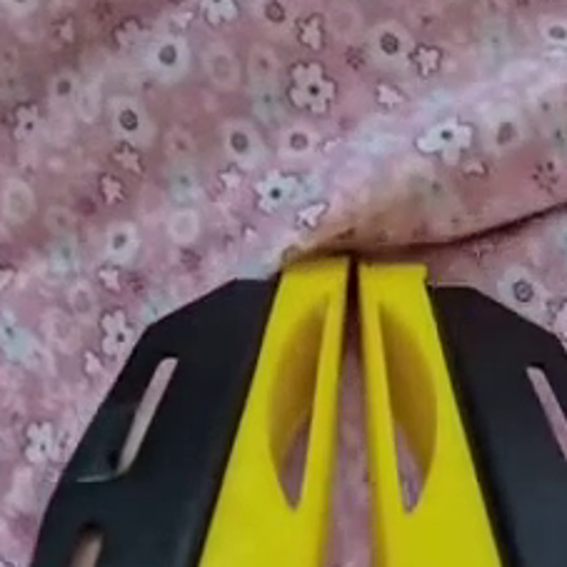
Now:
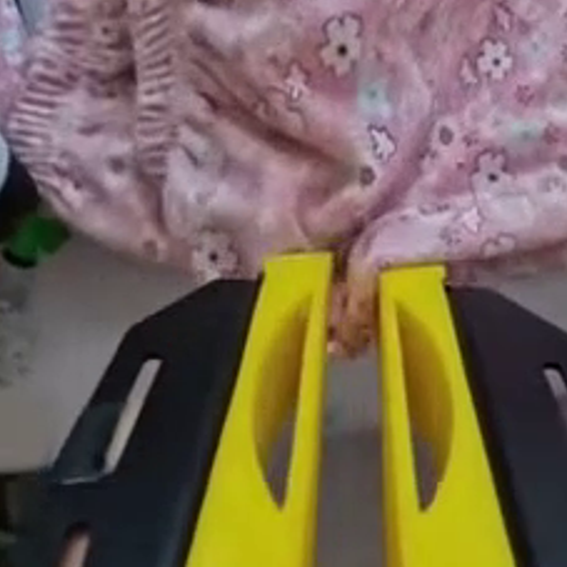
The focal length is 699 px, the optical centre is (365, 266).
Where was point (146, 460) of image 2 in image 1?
on the gripper
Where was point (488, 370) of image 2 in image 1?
on the gripper
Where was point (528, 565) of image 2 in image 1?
on the gripper
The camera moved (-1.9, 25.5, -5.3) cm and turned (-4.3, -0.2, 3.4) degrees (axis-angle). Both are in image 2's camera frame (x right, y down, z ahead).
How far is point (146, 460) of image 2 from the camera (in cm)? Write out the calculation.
Match in image 1: it moves with the camera, so can't triangulate
Depth ≈ 8.0 cm
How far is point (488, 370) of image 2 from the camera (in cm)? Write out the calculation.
Match in image 1: it moves with the camera, so can't triangulate
Depth ≈ 9.6 cm
